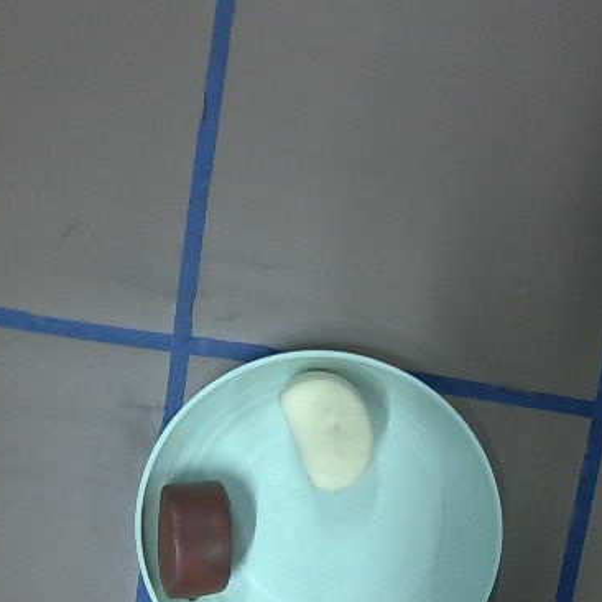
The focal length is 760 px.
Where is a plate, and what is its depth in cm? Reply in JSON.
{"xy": [361, 584], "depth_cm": 44.1}
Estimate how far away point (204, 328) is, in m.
0.428
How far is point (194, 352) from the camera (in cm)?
42.9
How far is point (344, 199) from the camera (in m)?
0.420
